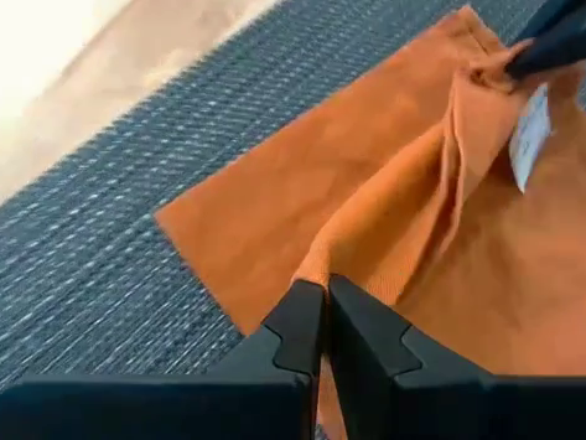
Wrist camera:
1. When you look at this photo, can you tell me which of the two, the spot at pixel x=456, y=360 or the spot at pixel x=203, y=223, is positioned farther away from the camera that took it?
the spot at pixel x=203, y=223
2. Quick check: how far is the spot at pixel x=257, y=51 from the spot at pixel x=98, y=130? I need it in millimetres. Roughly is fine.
approx. 93 millimeters
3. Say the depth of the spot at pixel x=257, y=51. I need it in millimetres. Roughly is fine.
approx. 218 millimeters
